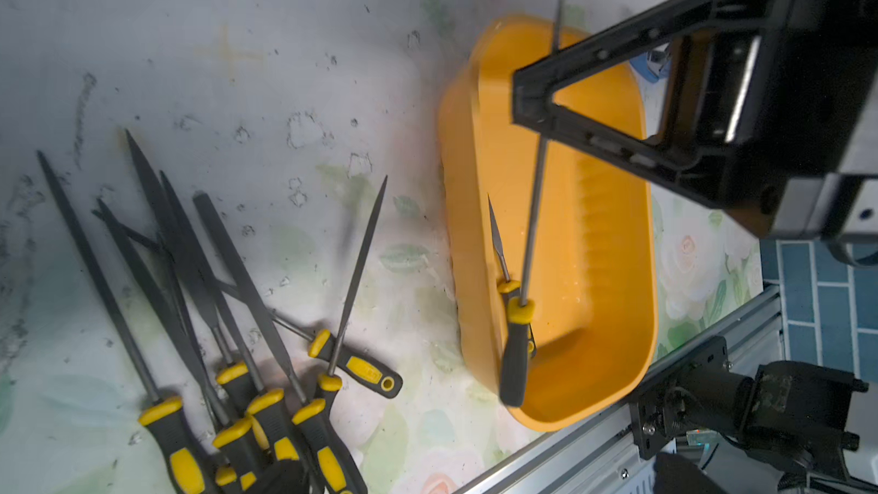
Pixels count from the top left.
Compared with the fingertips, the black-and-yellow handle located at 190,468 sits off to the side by 0.140 meters to the left.
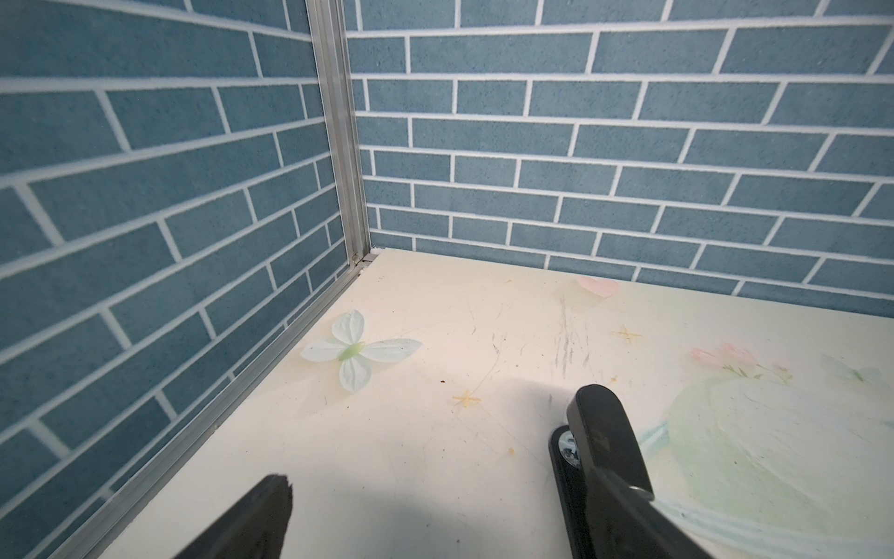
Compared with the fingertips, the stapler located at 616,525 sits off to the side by 0.043 meters to the right.
